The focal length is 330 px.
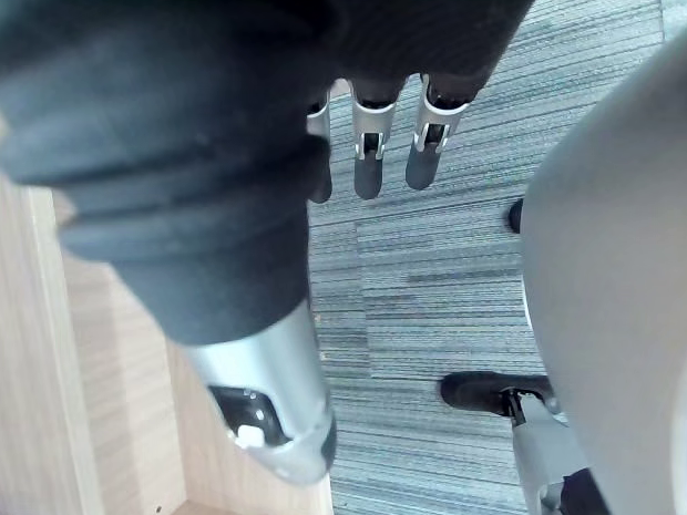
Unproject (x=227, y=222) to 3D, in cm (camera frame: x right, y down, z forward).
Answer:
(-1.8, -0.6, 5.3)

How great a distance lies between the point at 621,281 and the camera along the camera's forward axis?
106mm

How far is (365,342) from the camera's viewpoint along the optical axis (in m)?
0.665

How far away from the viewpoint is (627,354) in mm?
104

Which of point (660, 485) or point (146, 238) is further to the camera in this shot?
point (660, 485)

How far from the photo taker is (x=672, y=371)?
91 millimetres

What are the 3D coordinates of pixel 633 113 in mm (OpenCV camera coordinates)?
(91, -45, 110)

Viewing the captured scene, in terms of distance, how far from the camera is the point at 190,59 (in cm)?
4.3

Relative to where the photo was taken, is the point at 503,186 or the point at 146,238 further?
the point at 503,186

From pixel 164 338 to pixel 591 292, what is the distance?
2.698 feet

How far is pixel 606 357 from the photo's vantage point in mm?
113

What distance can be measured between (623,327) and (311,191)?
107 millimetres

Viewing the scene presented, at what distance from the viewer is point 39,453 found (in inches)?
11.57

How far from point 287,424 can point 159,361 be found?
0.802 meters

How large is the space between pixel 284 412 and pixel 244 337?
1.9cm

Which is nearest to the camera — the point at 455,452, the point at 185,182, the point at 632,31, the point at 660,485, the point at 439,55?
the point at 185,182

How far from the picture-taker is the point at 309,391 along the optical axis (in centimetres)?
7.0

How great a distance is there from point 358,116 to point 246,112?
110mm

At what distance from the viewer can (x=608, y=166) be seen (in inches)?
4.54

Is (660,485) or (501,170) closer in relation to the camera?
(660,485)

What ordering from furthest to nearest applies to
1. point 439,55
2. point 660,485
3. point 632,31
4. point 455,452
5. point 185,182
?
point 455,452 > point 632,31 > point 660,485 > point 439,55 > point 185,182

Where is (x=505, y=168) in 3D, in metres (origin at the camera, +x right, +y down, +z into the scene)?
(0.262, -0.143, 0.561)

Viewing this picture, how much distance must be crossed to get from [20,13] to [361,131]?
0.436 feet
